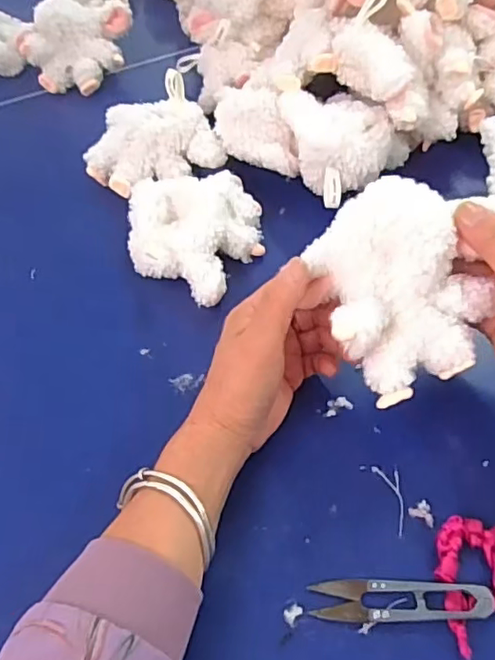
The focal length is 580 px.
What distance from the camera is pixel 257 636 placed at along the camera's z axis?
1.077 feet

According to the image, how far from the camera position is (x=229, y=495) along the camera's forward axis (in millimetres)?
373

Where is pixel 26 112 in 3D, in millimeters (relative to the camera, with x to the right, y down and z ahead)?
(-245, -241, 659)

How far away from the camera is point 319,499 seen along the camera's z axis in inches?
14.67

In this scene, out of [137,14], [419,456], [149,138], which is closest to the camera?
[419,456]

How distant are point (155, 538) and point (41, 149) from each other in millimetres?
460

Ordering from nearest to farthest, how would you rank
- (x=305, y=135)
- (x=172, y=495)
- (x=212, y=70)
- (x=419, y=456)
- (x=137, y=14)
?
1. (x=172, y=495)
2. (x=419, y=456)
3. (x=305, y=135)
4. (x=212, y=70)
5. (x=137, y=14)

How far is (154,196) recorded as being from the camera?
1.647ft

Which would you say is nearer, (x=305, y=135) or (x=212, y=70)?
(x=305, y=135)

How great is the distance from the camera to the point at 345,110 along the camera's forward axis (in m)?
0.494

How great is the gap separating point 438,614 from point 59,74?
2.114 feet

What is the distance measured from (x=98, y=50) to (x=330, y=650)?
2.064ft

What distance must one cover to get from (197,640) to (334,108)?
1.362 ft

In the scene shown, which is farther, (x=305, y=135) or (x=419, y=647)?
(x=305, y=135)

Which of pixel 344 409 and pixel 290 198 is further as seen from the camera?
pixel 290 198

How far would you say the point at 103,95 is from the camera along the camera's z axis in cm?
67.0

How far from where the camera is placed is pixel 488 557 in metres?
0.336

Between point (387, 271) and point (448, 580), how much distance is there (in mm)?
186

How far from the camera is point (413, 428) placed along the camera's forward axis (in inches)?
15.60

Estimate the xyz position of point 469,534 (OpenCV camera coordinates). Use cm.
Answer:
(13.4, 12.4, 34.0)

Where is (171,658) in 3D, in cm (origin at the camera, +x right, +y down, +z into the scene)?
(-4.0, 17.2, 29.7)

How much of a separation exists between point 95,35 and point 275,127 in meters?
0.275

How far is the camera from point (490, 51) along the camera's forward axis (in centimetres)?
52.1
